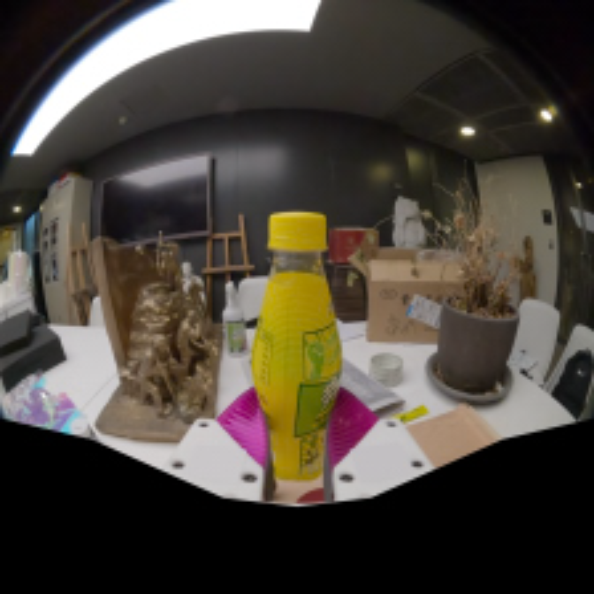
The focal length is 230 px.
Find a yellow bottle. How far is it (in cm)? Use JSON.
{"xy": [295, 356], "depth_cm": 10.2}
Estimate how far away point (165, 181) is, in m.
1.92
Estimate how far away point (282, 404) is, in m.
0.11
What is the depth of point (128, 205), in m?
1.89
